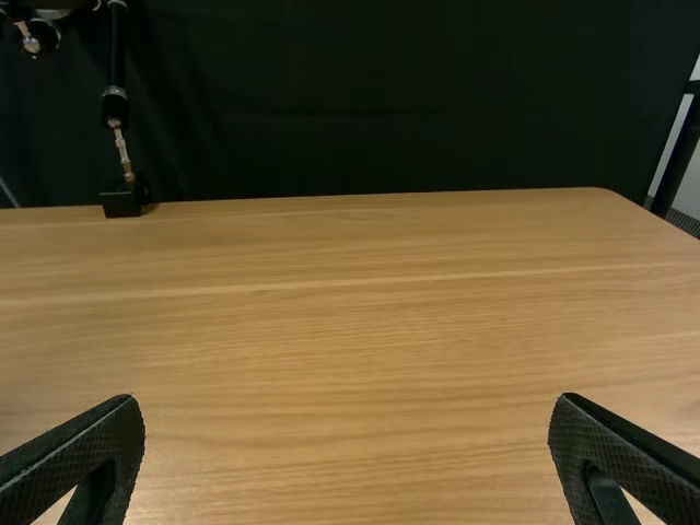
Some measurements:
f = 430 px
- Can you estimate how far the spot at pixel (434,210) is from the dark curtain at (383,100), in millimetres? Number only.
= 207
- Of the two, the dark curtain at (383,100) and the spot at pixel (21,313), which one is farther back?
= dark curtain at (383,100)
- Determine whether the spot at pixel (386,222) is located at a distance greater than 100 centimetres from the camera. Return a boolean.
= false
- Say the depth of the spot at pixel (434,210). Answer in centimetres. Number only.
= 57.6
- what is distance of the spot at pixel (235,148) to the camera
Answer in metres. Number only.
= 0.671
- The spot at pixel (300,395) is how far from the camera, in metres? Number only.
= 0.300
